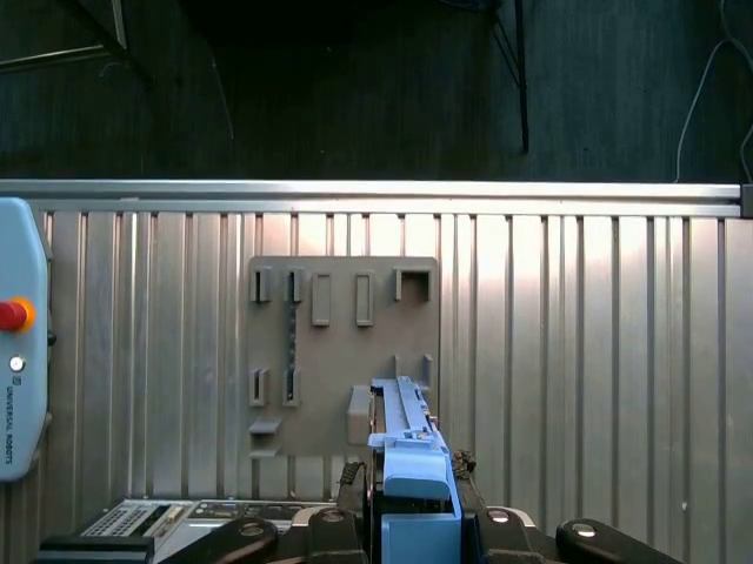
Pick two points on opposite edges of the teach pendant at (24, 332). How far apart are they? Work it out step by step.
True size ≈ 28.5 cm
Edge pixels: (24, 201), (24, 476)
Size in the image = 476 - 201 = 275 px
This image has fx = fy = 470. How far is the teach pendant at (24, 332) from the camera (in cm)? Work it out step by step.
Distance from the camera = focal length · true size / size in the image = 470 · 28.5 / 275 = 48.7 cm
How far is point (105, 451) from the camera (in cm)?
51.5
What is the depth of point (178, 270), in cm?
51.9
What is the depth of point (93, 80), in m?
1.351
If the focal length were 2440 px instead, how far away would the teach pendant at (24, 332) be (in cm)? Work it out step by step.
Distance from the camera = focal length · true size / size in the image = 2440 · 28.5 / 275 = 252.9 cm
